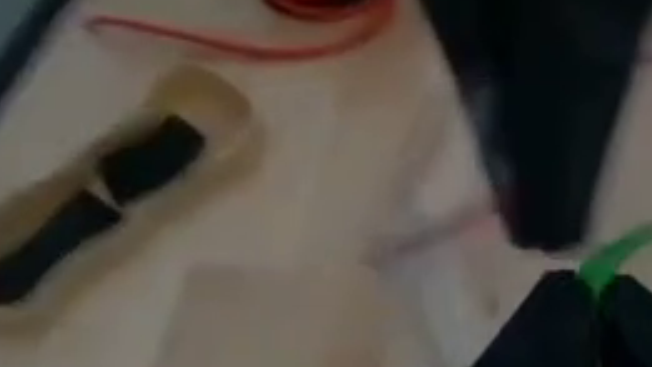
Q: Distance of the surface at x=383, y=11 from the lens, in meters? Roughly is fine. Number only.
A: 0.44
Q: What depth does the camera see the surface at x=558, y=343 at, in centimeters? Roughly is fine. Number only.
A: 8
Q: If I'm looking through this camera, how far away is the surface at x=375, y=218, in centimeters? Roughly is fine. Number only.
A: 35
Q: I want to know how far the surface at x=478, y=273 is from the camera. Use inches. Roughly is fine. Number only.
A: 13
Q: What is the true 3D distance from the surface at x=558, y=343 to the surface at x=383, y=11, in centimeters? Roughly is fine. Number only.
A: 37
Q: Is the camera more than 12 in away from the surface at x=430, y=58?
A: Yep
